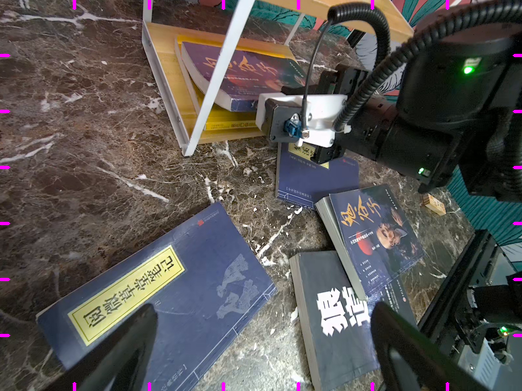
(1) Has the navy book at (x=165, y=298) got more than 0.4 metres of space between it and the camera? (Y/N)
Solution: N
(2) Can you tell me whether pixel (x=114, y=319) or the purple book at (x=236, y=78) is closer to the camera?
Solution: Pixel (x=114, y=319)
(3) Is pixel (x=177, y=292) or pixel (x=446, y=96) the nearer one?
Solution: Pixel (x=446, y=96)
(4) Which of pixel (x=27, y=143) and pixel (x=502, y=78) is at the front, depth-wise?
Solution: Pixel (x=502, y=78)
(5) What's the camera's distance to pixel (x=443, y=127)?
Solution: 0.163 metres
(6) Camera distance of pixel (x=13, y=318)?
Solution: 0.182 metres
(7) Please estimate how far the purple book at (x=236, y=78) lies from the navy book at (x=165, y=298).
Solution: 0.263 metres
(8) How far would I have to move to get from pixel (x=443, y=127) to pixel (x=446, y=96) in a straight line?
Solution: 0.025 metres
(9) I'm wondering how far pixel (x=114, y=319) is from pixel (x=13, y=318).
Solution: 0.075 metres
